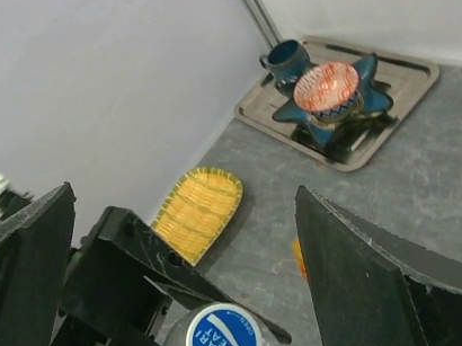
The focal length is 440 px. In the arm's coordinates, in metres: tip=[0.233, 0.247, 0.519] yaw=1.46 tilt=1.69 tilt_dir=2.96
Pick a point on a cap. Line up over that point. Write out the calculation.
Cap: pixel (223, 340)
Where the gripper would land: below the picture
Offset right in the picture ≈ -0.019 m
Offset up in the picture ≈ -0.023 m (as if seen from straight overhead; perspective puts the point's pixel above the landing spot)
Picture right, in the arm's axes = (cos(yaw), sin(yaw)) = (cos(1.46), sin(1.46)) = (0.111, 0.994)
Picture up, in the arm's axes = (-sin(yaw), cos(yaw)) = (-0.994, 0.111)
Move = offset right × picture right + offset up × picture up = -0.019 × (0.111, 0.994) + (-0.023) × (-0.994, 0.111) = (0.021, -0.021) m
Target = tip + move = (0.233, 0.247) + (0.021, -0.021) = (0.254, 0.226) m
Distance to move = √(0.021² + (-0.021)²) = 0.030 m
Lined up to begin with (within 0.02 m)? 0.030 ≥ 0.02, so no
